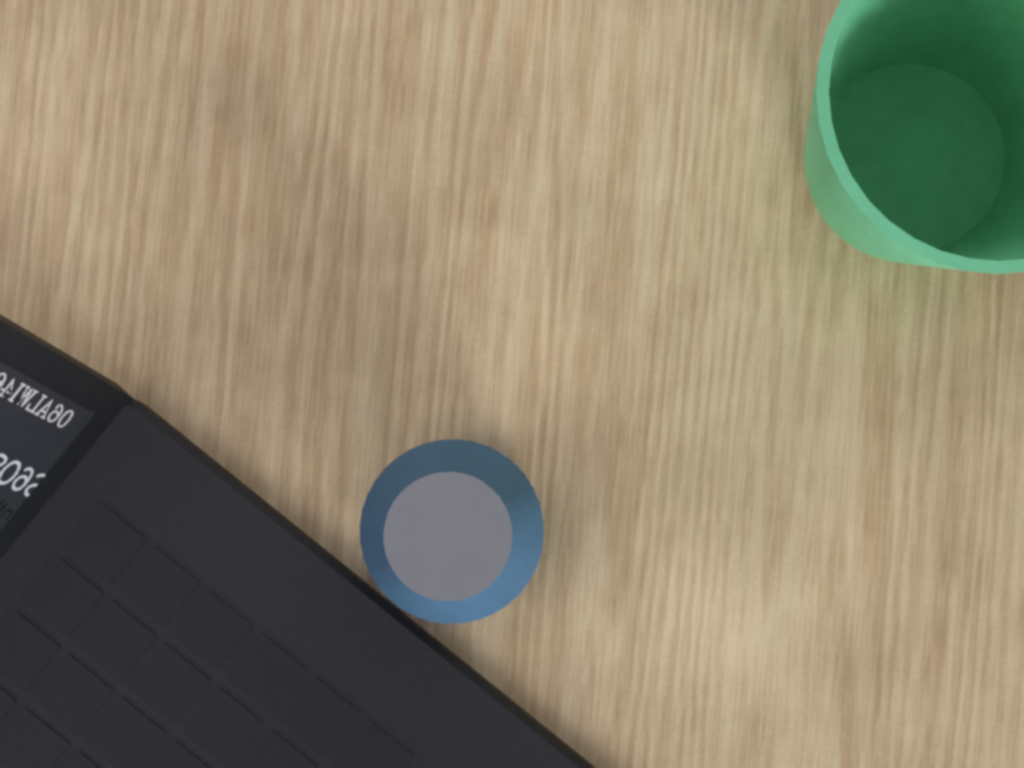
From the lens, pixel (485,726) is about five hundred sixty-eight millimetres away.
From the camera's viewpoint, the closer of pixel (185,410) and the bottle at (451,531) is the bottle at (451,531).
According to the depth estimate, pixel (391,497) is four hundred ninety-six millimetres from the camera.
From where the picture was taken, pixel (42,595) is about five hundred sixty-eight millimetres away.
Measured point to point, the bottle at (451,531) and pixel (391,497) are twenty-five millimetres apart.
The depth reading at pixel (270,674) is five hundred sixty-seven millimetres.
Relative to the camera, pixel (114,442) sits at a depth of five hundred seventy millimetres.
